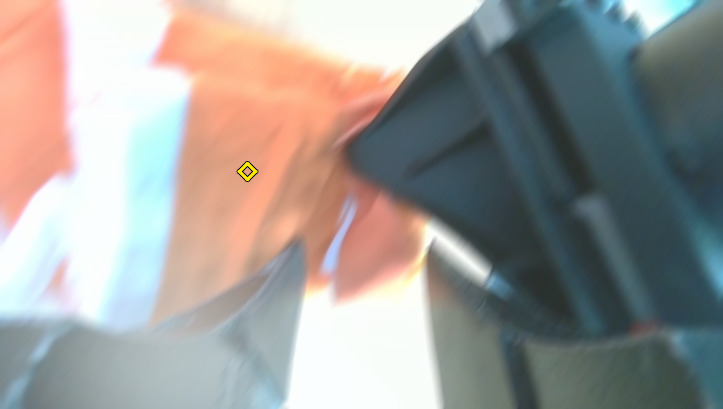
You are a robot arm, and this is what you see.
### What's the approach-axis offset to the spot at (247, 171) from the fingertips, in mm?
Ignoring sideways offset, the spot at (247, 171) is ahead of the fingertips along the gripper's axis by 12 mm.

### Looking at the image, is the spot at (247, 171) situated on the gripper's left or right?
To center on the spot at (247, 171), the arm must translate left.

